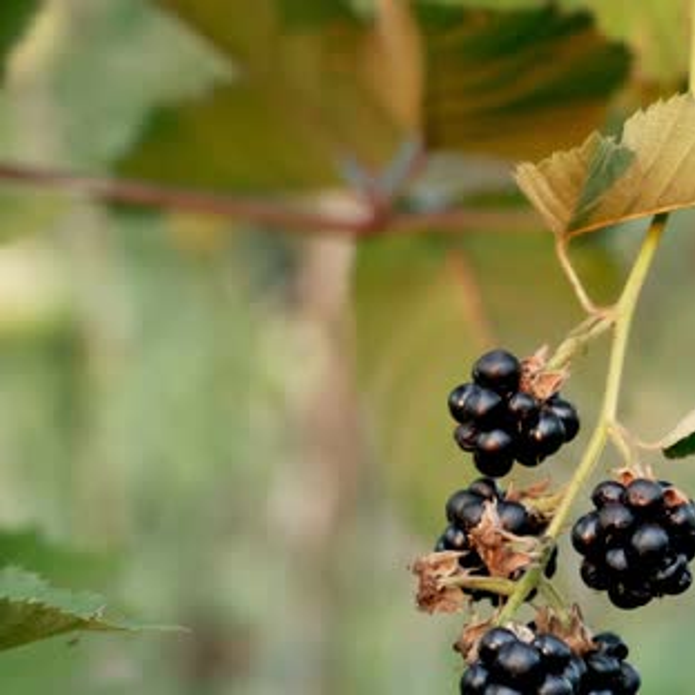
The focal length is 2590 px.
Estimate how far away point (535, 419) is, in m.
0.41
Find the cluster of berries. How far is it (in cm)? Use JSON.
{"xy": [638, 542], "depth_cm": 39.4}
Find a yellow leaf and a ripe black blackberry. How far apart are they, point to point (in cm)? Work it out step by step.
Yellow leaf: pixel (689, 163), depth ≈ 41.5 cm
Ripe black blackberry: pixel (508, 417), depth ≈ 40.6 cm
Offset across the image ≈ 4.9 cm
Depth offset = 41.5 - 40.6 = 0.9 cm
Straight-line distance = √(offset across the image² + depth offset²) = √(4.9² + 0.9²) = 5.0 cm
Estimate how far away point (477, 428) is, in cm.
40.8
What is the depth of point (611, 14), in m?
0.56
